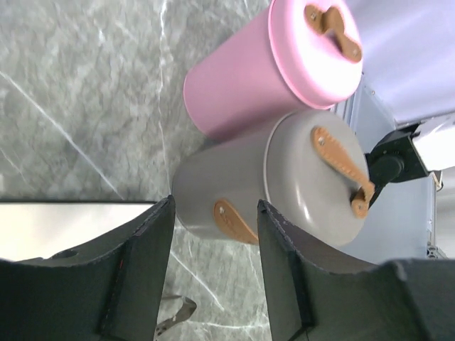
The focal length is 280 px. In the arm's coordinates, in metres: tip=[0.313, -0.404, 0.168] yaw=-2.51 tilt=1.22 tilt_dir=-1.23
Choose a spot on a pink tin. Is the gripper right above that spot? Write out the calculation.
Pink tin: pixel (279, 67)
Going straight down, the gripper lands at: (125, 219)
Error right in the image ≈ 0.063 m
Error up in the image ≈ 0.114 m
Image right, in the arm's axes = (cos(yaw), sin(yaw)) = (cos(-2.51), sin(-2.51)) = (-0.807, -0.590)
Image up, in the arm's axes = (-sin(yaw), cos(yaw)) = (0.590, -0.807)
Move = error right * image right + error up * image up = 0.063 * (-0.807, -0.590) + 0.114 * (0.590, -0.807) = (0.016, -0.129) m
New position = tip + move = (0.313, -0.404) + (0.016, -0.129) = (0.329, -0.533) m
Length of the move = sqrt(0.016^2 + (-0.129)^2) = 0.130 m
Lined up (within 0.02 m)? 0.130 >= 0.02, so no
